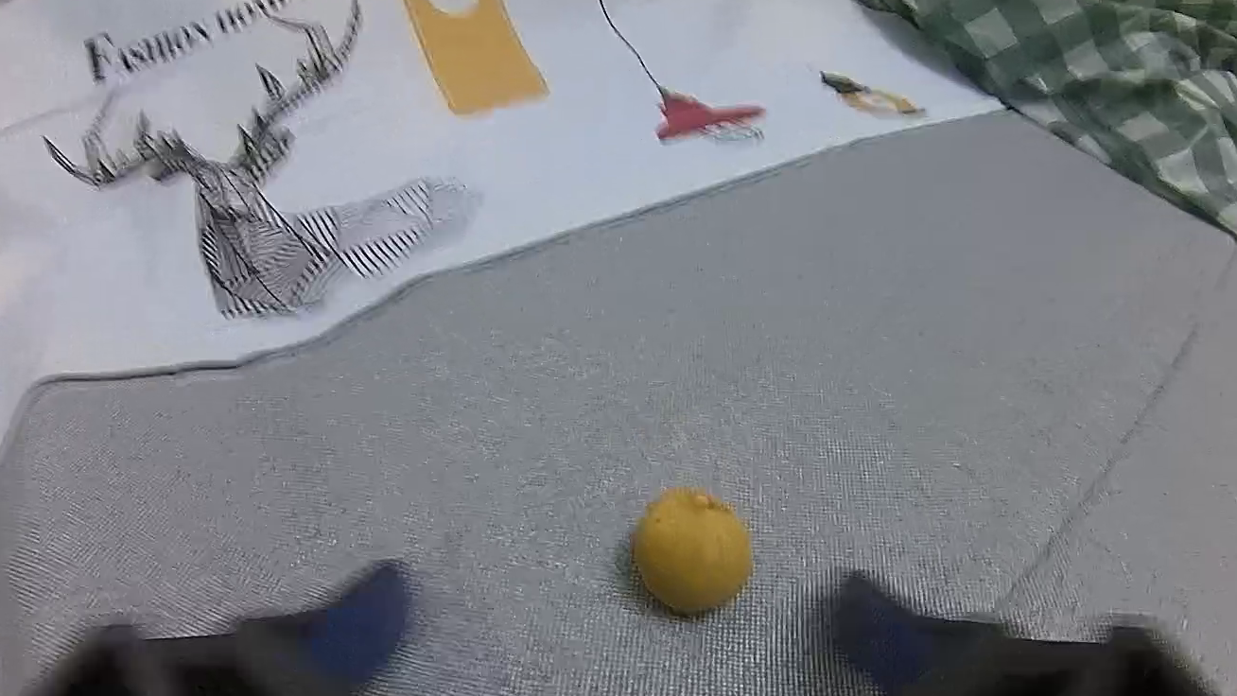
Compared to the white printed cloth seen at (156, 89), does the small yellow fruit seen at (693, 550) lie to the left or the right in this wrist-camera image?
Right
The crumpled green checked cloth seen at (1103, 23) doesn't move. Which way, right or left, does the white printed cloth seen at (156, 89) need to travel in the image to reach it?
Right
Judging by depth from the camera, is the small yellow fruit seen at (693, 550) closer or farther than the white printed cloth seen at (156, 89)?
Closer
